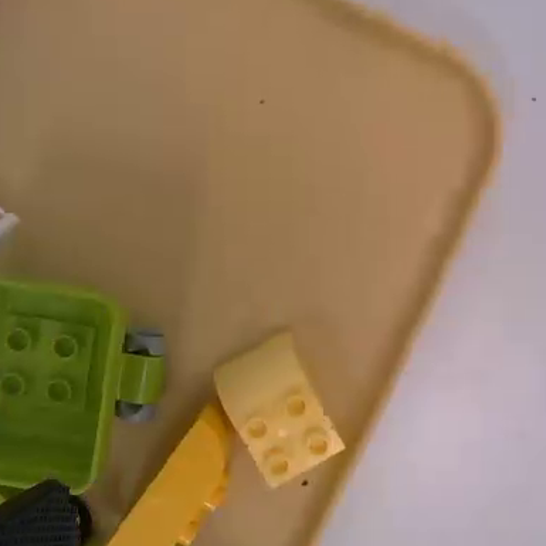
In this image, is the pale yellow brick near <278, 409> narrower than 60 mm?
Yes
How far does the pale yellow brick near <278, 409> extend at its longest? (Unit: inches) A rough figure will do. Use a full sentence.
At its longest, the pale yellow brick near <278, 409> measures roughly 2 in.
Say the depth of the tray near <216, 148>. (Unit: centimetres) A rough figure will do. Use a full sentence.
Seen from the camera, the tray near <216, 148> lies at a depth of 21 cm.
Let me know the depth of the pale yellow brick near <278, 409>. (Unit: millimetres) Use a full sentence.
The pale yellow brick near <278, 409> has a depth from the camera of 203 mm.
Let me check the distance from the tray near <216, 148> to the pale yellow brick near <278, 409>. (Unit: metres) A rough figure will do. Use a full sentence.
The segment joining the tray near <216, 148> and the pale yellow brick near <278, 409> has a length of 0.10 m.
